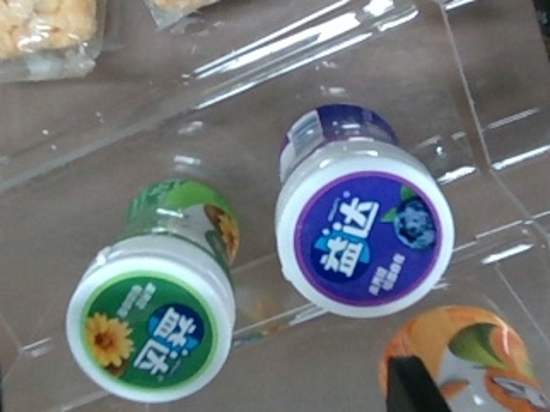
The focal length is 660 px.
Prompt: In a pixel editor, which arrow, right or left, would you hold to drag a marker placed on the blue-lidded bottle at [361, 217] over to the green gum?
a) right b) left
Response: b)

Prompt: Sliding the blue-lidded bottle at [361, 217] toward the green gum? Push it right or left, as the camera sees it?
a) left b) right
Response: a)

